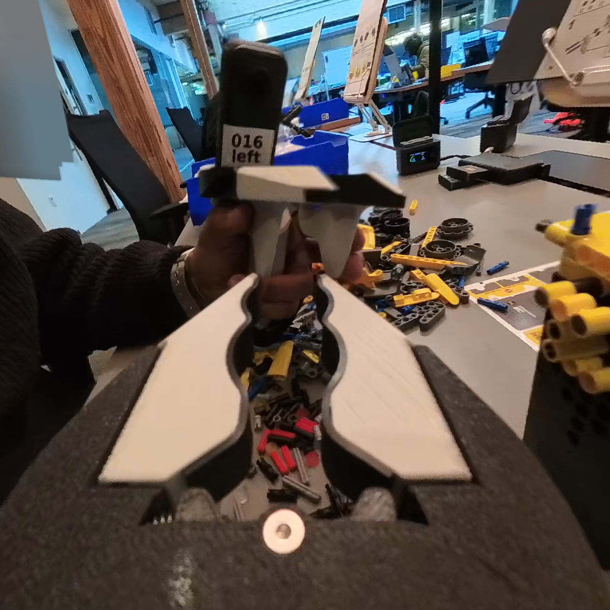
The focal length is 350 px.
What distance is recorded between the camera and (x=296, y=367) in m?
0.269

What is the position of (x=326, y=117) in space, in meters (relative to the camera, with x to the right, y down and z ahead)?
(0.114, -1.083, 2.057)

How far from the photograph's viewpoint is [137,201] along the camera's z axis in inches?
49.66

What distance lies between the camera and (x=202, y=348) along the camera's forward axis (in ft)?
0.305

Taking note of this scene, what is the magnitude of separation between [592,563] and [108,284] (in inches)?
14.55

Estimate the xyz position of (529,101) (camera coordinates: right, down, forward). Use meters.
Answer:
(0.408, -0.372, 0.662)

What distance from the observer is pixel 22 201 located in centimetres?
348.8

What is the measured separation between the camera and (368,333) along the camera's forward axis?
102mm

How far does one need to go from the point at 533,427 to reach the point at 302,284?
0.152 m

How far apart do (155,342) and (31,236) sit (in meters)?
0.171

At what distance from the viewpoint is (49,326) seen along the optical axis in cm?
33.6

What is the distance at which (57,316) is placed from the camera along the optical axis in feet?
1.095

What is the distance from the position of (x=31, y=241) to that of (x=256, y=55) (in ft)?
0.927

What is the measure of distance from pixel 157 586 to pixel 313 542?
22 millimetres

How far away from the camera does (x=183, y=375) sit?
0.084m

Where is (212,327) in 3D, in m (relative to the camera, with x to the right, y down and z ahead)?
(-0.028, 0.007, 0.101)

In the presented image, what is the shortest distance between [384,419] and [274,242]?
0.412 feet

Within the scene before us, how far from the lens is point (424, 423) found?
0.243 feet
